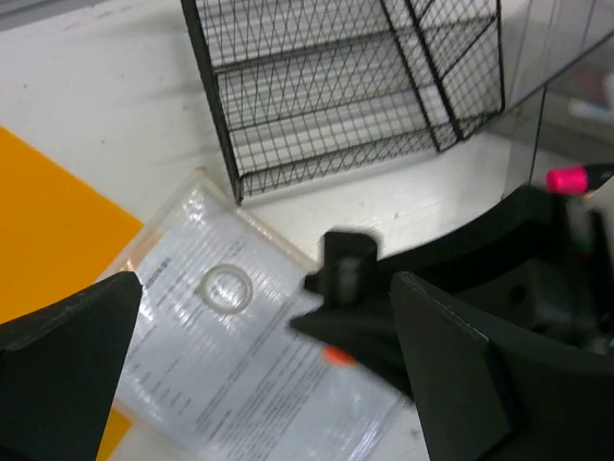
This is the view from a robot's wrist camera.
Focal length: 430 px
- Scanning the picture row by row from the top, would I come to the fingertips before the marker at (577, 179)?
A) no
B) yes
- A)
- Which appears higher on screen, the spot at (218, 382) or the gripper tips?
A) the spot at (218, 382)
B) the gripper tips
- B)
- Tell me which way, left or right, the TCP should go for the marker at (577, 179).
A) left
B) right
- B)
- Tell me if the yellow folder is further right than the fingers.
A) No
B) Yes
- A)
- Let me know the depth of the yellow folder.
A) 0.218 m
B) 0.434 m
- B)
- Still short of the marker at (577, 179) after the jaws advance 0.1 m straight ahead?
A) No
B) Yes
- B)
